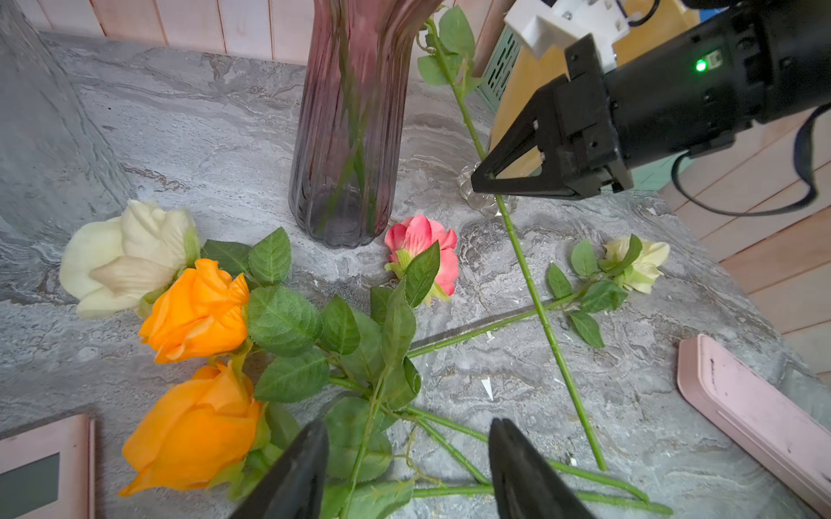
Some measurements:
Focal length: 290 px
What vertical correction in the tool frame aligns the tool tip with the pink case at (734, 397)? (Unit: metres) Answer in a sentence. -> Go 0.173 m down.
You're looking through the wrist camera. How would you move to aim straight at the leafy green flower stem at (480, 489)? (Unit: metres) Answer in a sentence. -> It needs 0.056 m right and 0.159 m down.
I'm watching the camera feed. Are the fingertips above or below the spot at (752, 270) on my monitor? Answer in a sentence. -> In the image, the fingertips are below the spot at (752, 270).
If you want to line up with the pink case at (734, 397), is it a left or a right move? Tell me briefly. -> right
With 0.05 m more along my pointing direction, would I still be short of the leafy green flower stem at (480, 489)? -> yes
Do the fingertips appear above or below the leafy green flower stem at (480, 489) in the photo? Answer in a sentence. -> The fingertips appear above the leafy green flower stem at (480, 489) in the photo.
